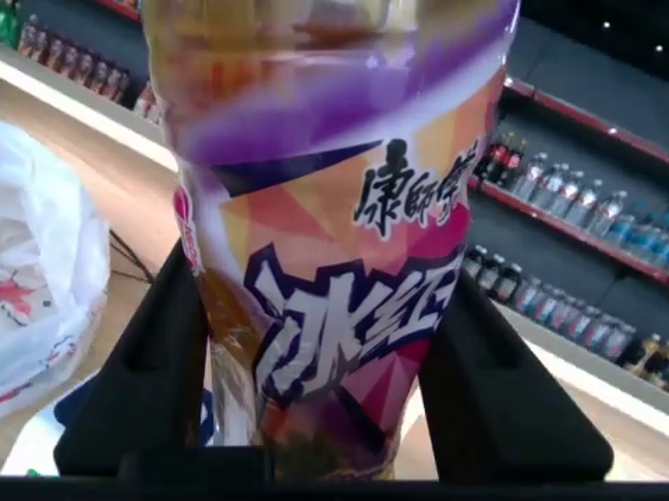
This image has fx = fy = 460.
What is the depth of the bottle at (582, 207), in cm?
152.7
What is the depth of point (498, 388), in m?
0.075
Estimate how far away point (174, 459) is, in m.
0.061
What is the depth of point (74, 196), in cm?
42.4
